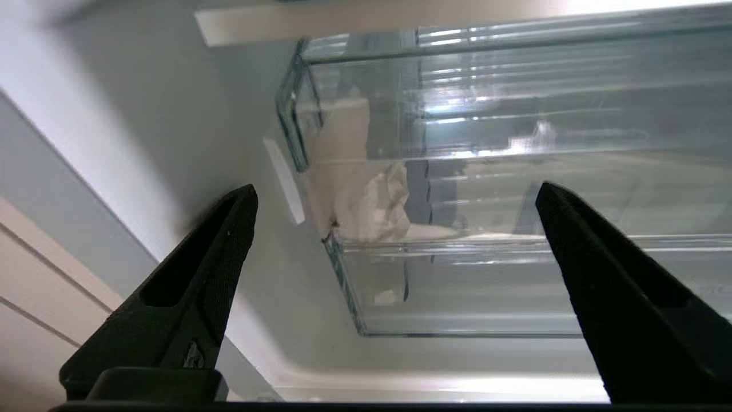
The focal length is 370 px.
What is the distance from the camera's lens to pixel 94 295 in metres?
0.20

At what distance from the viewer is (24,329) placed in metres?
0.23

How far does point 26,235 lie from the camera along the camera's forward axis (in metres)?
0.16

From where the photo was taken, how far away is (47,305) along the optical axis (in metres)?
0.21

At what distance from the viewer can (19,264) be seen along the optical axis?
0.585 ft

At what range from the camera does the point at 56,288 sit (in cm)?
19.4

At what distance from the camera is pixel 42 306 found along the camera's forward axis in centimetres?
21.0
